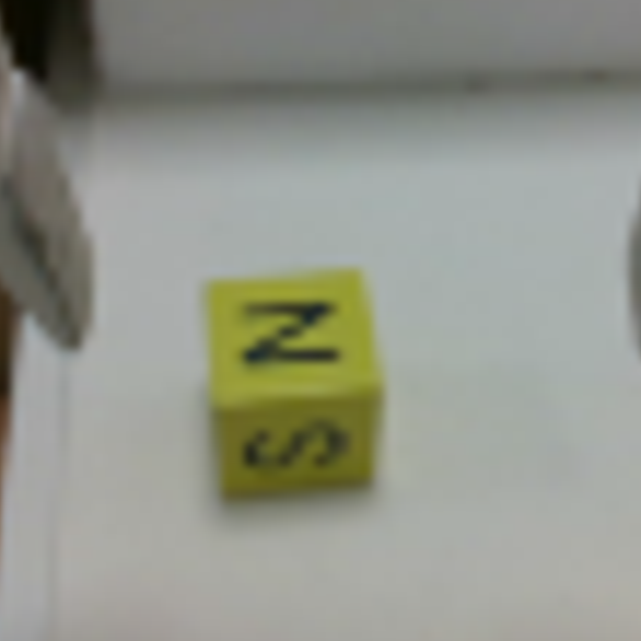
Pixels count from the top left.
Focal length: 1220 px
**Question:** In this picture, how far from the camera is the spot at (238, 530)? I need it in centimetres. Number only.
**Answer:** 26.4

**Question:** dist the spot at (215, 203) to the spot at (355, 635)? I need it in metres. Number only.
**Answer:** 0.126

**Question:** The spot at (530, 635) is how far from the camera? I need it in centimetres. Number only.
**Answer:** 24.9

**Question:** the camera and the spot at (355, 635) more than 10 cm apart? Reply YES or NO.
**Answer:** YES

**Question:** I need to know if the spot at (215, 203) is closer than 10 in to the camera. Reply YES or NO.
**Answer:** NO

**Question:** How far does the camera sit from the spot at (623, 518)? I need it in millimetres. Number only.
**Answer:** 267

